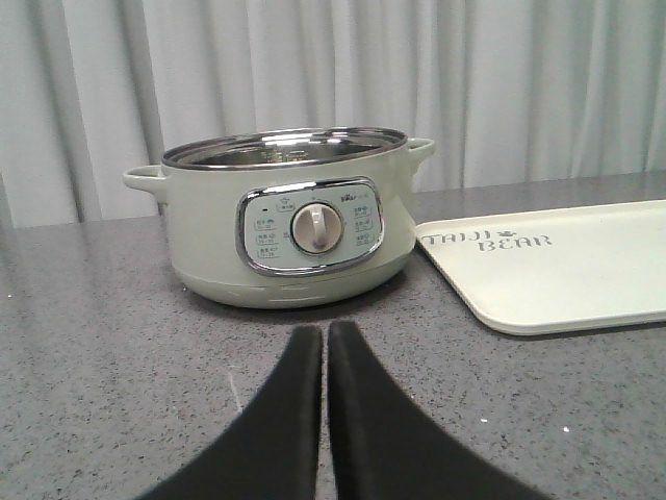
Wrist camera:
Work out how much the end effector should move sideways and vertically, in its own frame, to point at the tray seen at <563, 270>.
Go 9.1 inches to the right and 5.7 inches down.
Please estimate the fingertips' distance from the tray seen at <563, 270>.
16.9 inches, roughly.
